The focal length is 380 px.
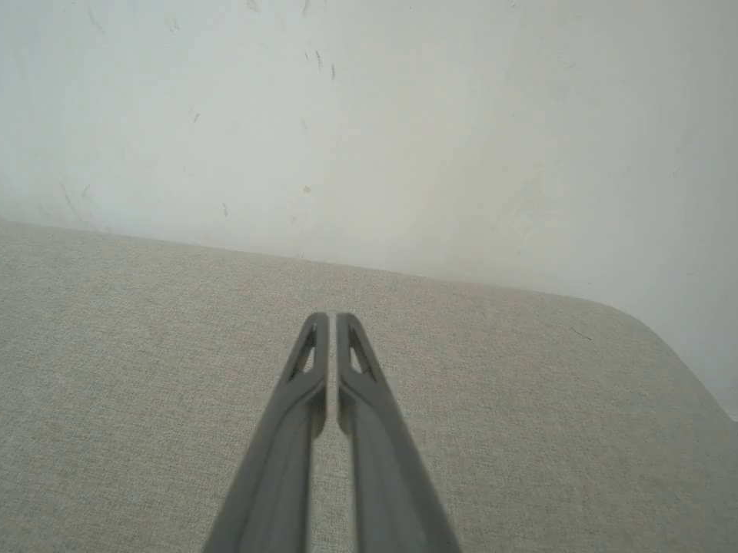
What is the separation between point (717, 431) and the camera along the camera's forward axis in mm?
331

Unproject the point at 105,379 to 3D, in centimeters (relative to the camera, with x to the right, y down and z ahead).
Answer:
(-18.6, 7.3, 24.9)

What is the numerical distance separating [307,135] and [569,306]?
0.377m

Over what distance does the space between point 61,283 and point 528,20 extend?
0.539 m

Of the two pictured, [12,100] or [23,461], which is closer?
[23,461]

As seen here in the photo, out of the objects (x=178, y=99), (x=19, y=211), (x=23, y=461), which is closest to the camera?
(x=23, y=461)

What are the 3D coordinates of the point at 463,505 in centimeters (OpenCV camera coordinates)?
(5.4, 13.4, 22.5)

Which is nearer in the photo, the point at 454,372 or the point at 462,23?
the point at 454,372

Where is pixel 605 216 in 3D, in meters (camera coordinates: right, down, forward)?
(0.310, -0.079, 0.527)

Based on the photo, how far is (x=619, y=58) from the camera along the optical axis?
0.421 metres

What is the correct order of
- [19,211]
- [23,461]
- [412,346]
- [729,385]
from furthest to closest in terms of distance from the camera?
[729,385], [19,211], [412,346], [23,461]

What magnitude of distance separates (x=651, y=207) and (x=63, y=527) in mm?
659

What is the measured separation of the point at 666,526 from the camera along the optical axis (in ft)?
0.788

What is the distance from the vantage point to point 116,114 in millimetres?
474

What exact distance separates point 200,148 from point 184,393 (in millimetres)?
371

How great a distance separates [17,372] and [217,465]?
6.56 inches

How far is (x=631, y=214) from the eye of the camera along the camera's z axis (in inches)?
20.61

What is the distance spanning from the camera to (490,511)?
22.5 centimetres

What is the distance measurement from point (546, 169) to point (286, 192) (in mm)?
342

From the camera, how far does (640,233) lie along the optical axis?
0.538 meters

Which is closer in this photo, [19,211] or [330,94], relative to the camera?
[330,94]

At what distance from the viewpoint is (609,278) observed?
579 mm

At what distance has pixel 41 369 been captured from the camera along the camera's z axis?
9.68 inches
